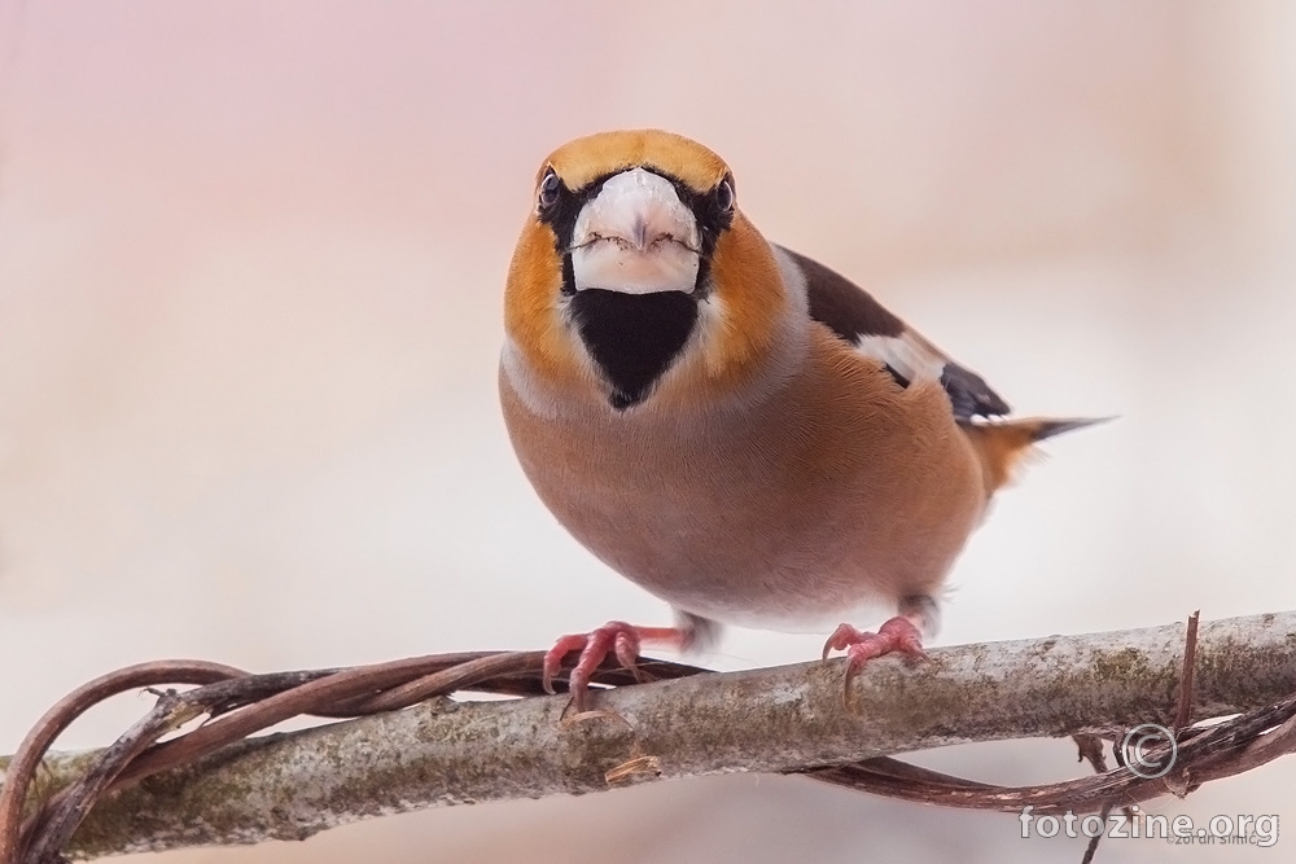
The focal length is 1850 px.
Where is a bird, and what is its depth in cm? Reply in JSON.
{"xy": [732, 415], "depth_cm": 28.8}
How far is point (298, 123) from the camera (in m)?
0.39
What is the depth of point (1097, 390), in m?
0.41
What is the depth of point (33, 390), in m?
0.38
